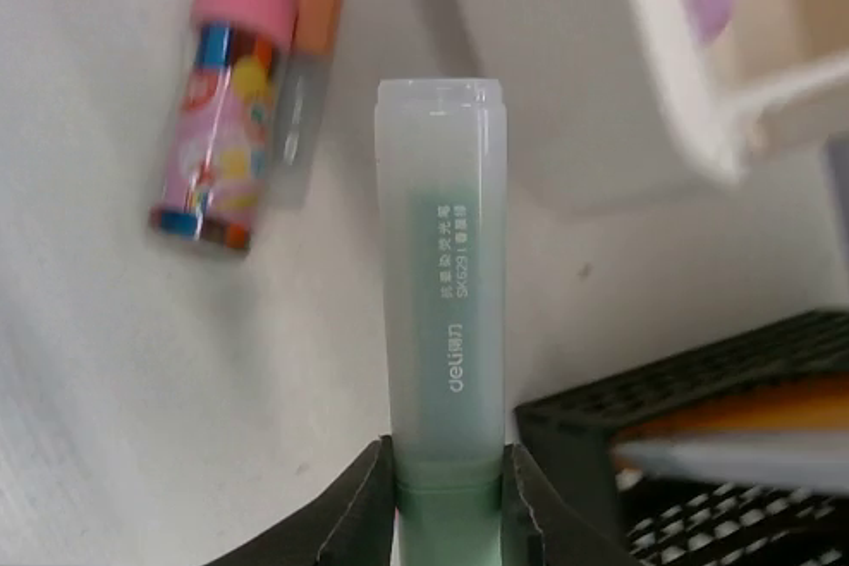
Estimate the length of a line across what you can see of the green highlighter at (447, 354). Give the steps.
Actual size ≈ 2.3 cm
Edge pixels: (389, 354), (502, 354)
Size in the image = 502 - 389 = 113 px
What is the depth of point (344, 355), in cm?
34.7
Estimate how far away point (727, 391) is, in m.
0.342
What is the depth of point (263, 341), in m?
0.330
